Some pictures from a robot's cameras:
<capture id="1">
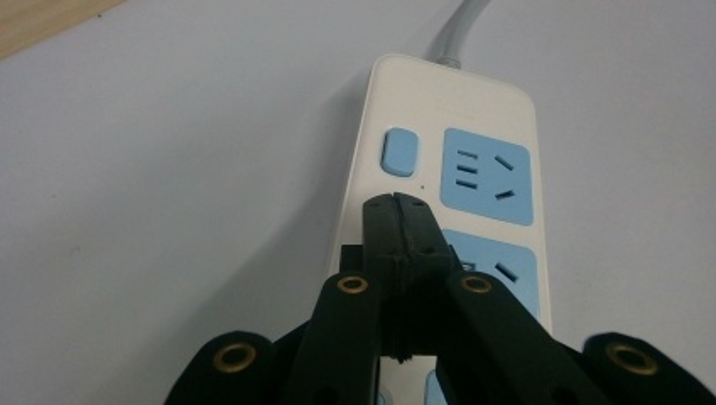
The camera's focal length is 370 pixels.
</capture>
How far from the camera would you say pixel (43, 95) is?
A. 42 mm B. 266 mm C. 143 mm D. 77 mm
C
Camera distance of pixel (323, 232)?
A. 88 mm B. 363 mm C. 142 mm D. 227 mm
C
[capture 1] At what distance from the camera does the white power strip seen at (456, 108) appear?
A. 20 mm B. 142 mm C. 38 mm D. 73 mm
B
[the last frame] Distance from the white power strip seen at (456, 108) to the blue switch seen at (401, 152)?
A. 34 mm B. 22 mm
A
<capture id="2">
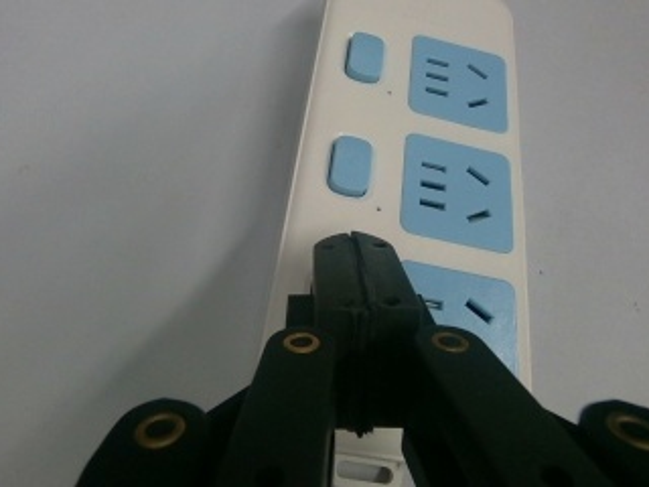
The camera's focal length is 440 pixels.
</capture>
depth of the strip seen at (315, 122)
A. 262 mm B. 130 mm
B
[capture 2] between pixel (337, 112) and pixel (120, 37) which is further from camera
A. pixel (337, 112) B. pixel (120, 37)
B
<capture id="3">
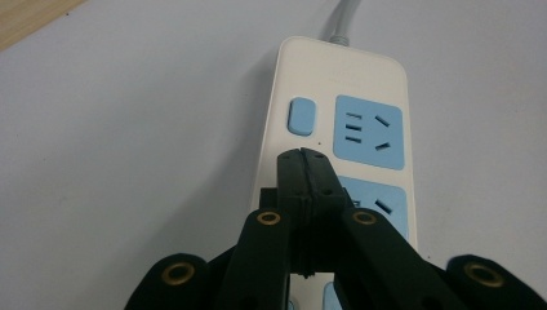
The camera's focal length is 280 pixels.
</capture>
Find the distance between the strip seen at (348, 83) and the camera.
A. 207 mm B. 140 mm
B
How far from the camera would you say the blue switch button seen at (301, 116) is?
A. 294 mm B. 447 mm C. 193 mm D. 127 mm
D
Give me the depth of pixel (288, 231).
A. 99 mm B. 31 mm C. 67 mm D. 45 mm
C
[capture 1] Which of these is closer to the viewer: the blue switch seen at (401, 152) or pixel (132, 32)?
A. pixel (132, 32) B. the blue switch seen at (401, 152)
B
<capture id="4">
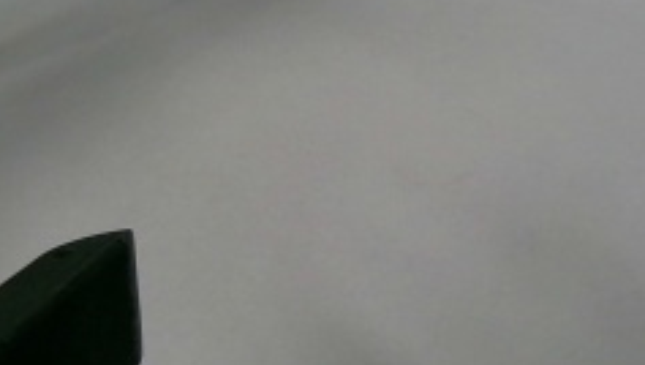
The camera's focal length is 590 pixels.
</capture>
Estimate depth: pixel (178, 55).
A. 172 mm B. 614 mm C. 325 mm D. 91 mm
C
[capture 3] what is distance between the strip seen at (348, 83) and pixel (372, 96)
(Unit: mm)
13 mm
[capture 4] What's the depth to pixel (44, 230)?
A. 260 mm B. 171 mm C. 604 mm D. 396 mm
A
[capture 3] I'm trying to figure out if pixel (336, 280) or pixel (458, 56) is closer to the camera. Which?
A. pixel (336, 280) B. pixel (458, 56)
A
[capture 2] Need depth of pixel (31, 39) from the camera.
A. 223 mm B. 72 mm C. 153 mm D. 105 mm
C
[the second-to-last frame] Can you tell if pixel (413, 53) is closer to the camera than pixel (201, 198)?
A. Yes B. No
B
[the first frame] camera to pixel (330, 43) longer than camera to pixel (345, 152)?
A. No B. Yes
B
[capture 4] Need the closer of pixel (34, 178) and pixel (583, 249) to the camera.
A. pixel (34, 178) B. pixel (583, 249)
B
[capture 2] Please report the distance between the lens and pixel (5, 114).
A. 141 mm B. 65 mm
A
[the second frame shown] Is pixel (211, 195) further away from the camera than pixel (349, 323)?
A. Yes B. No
A
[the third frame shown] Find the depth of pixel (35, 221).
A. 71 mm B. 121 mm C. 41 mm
B
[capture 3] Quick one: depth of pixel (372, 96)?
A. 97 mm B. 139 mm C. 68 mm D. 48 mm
B
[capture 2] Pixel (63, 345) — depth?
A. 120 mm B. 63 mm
A
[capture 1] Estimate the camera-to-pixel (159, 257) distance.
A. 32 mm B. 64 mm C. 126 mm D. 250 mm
C
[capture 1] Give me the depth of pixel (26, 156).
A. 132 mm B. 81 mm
A
